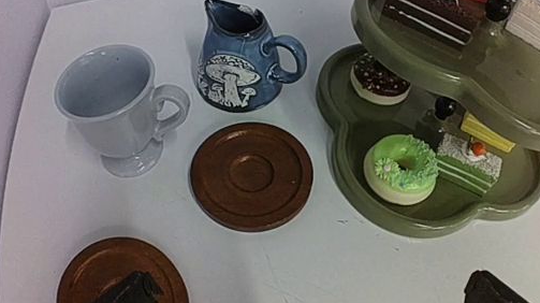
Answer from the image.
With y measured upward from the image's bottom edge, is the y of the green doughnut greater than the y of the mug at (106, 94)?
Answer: no
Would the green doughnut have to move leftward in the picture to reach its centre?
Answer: yes
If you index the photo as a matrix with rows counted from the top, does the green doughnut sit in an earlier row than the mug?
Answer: no
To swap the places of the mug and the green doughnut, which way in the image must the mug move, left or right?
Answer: right
